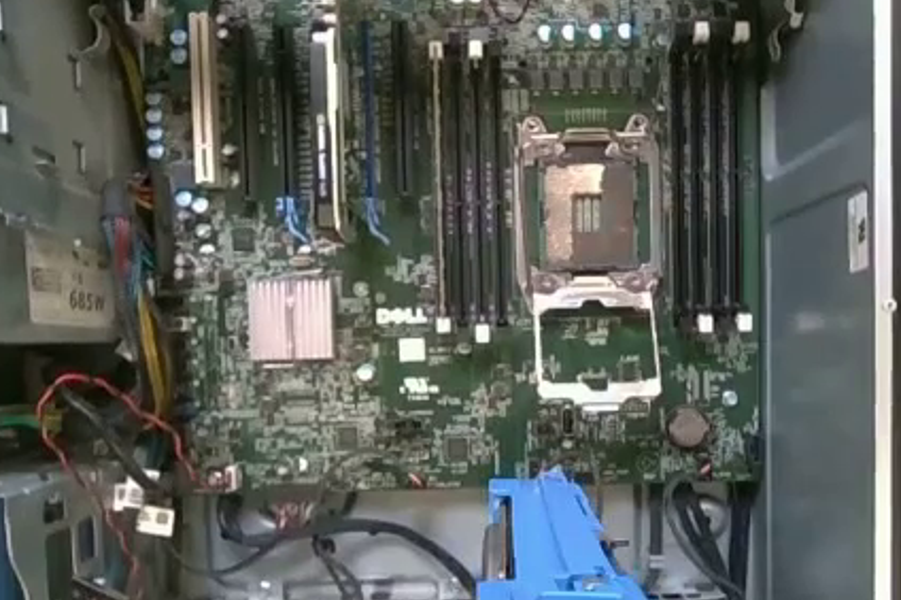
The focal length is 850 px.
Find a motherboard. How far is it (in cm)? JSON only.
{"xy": [453, 160], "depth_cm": 44.0}
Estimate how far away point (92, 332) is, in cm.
39.8
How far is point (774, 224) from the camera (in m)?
0.43
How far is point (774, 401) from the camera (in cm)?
43.9
